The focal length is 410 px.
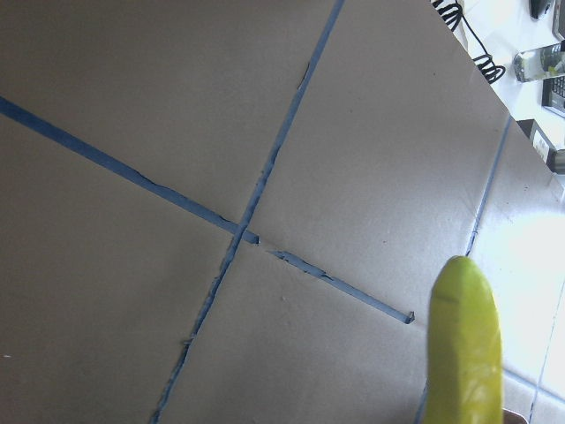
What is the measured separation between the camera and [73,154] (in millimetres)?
307

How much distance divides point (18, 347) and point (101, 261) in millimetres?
81

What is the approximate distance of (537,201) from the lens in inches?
31.01

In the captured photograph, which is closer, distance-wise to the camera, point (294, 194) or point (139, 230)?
point (139, 230)

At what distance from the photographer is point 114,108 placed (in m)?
0.322

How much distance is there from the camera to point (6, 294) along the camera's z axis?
286 mm

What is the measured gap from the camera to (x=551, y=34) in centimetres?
101.2

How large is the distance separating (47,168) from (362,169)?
33.1 centimetres

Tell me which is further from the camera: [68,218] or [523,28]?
[523,28]

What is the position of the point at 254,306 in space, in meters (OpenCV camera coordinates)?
(-0.028, 0.093, 0.411)

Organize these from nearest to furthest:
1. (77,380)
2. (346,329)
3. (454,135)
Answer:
(77,380), (346,329), (454,135)

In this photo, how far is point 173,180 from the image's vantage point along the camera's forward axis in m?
0.353

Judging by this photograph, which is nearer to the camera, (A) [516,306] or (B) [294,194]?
(B) [294,194]

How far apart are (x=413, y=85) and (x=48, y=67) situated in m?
0.426

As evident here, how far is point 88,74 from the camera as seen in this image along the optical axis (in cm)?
31.0

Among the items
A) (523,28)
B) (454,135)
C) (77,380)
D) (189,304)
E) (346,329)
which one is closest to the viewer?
(77,380)

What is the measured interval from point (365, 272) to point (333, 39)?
27.4cm

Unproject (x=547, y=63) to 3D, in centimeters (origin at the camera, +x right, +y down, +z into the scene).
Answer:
(56.1, -32.0, 86.4)

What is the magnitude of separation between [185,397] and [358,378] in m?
0.230

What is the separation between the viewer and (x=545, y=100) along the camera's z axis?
1.006 m

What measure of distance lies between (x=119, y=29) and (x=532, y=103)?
974 millimetres

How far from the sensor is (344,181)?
477 millimetres

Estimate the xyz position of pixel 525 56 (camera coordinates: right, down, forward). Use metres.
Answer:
(0.535, -0.349, 0.901)
